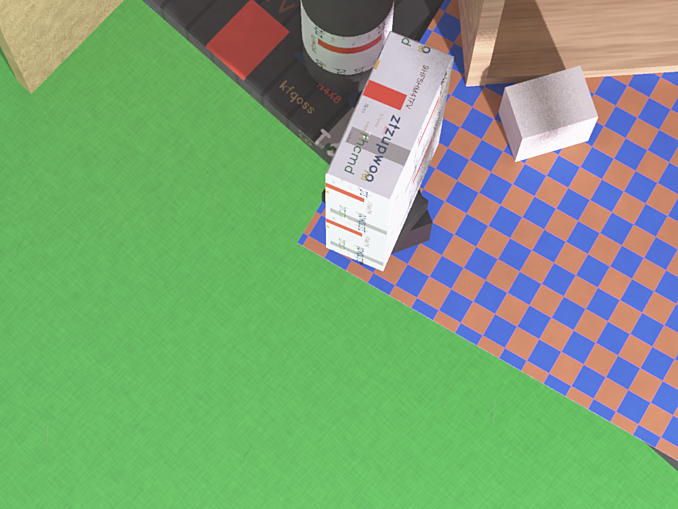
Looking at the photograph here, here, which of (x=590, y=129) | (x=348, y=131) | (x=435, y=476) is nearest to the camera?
(x=348, y=131)

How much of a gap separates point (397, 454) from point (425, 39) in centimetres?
75.5

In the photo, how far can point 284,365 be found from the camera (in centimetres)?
207.2

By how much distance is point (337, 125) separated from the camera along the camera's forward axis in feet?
4.501

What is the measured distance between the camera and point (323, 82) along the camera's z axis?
4.492 ft

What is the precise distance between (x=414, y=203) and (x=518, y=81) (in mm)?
147

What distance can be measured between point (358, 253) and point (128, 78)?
37.00 inches

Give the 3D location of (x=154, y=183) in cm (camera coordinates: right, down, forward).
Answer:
(-19.6, -7.5, 211.6)

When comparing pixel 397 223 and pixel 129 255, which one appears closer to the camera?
pixel 397 223

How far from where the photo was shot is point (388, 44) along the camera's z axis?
1.123m

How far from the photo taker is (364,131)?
3.647 feet

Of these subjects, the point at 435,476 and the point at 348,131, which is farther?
the point at 435,476

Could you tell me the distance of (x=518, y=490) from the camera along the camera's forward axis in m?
2.043

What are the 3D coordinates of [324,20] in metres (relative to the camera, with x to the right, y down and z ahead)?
(-0.009, -0.146, 1.246)

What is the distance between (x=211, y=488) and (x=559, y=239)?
30.94 inches

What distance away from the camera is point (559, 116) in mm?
1314

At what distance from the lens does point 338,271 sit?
2.095 meters
